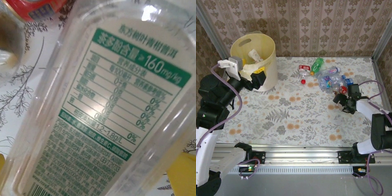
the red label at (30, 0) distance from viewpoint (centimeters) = 7.6
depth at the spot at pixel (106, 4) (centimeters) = 10.5
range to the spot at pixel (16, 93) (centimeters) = 13.1
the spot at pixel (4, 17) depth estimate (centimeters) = 12.4
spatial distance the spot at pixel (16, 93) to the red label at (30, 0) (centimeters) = 7.6
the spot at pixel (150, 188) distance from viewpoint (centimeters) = 11.2
